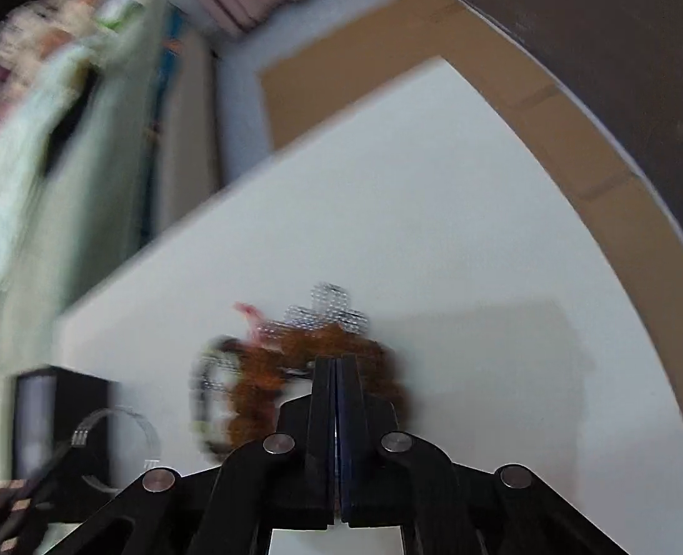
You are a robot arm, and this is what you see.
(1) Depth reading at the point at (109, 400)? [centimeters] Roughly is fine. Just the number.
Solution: 25
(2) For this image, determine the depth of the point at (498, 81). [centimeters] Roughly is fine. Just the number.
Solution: 73
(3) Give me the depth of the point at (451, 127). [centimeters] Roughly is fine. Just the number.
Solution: 20
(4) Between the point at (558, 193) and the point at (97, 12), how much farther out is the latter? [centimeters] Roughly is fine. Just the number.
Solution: 91
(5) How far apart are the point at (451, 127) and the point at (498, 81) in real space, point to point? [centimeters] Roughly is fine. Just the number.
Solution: 70
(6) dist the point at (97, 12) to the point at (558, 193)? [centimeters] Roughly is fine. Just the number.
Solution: 177
